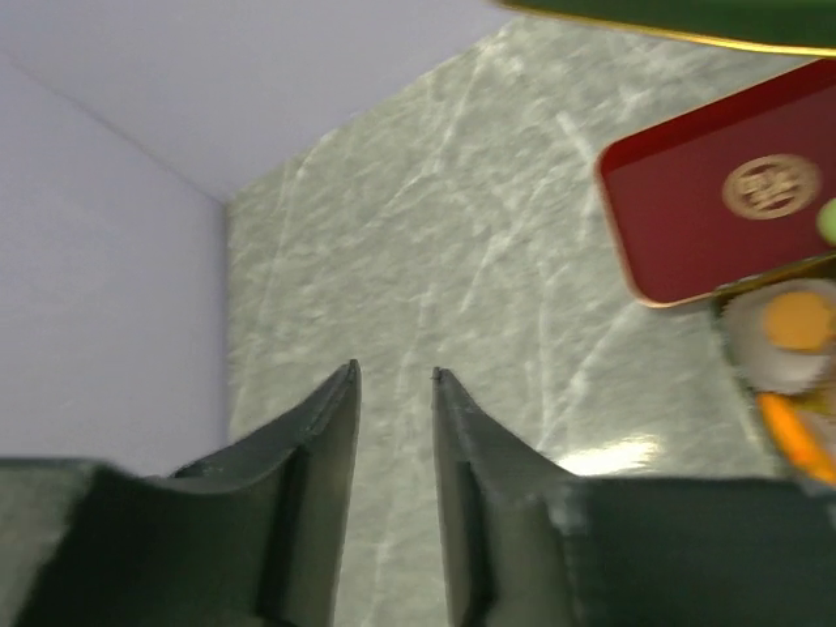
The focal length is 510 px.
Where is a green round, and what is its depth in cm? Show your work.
Location: (826, 222)
Opposite edges: (826, 204), (826, 241)
Apparent size = 241 - 204 = 37 px
Physical size ≈ 2.7 cm
Depth = focal length * physical size / apparent size = 510 * 2.7 / 37 = 37.2 cm
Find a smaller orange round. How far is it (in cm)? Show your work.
Location: (800, 316)
Opposite edges: (798, 291), (798, 350)
Apparent size = 350 - 291 = 59 px
Physical size ≈ 4.1 cm
Depth = focal length * physical size / apparent size = 510 * 4.1 / 59 = 35.4 cm
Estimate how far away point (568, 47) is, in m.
0.544
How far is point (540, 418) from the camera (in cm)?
42.0
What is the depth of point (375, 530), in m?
0.457
